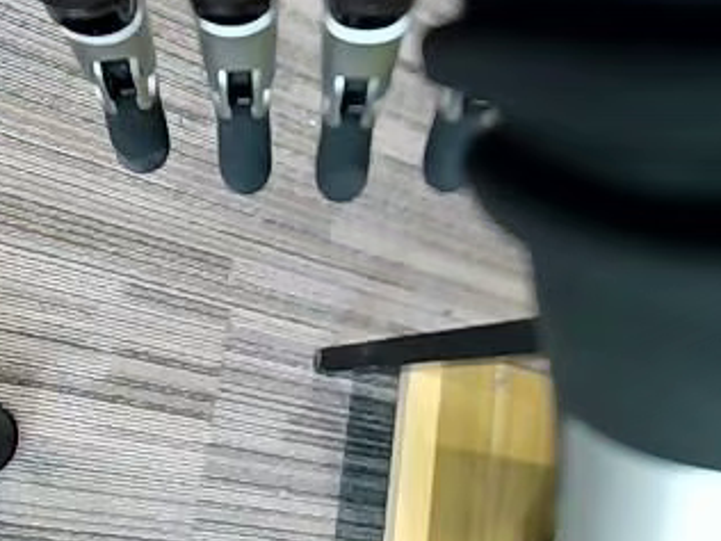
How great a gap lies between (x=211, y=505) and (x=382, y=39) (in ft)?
1.629

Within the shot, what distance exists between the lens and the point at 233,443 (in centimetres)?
57.5

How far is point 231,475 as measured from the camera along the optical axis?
0.571m

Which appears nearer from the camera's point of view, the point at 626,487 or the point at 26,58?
the point at 626,487

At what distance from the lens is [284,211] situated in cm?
63.2

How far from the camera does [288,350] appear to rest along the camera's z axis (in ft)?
2.011

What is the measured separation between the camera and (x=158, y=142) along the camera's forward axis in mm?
179

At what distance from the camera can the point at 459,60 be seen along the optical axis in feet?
0.204

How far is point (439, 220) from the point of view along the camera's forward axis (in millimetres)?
716

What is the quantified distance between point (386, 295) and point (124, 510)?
294 millimetres

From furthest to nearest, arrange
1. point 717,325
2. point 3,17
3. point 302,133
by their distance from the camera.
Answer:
1. point 302,133
2. point 3,17
3. point 717,325

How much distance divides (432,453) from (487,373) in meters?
0.079

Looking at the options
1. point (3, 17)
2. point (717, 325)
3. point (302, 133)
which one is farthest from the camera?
point (302, 133)

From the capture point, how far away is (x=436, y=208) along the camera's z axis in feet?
2.357

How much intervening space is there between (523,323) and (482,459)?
18.5cm

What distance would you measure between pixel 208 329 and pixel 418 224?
0.239m

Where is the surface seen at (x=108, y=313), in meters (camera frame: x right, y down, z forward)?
(-0.195, 0.035, 0.545)

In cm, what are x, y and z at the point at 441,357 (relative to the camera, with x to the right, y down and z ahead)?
(5.4, 6.0, 47.9)

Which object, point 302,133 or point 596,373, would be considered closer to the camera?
point 596,373

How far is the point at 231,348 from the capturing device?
0.588 meters

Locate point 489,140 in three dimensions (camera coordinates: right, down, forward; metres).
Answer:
(0.012, -0.012, 0.065)

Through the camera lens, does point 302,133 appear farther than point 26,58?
Yes

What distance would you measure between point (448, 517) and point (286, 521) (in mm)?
140
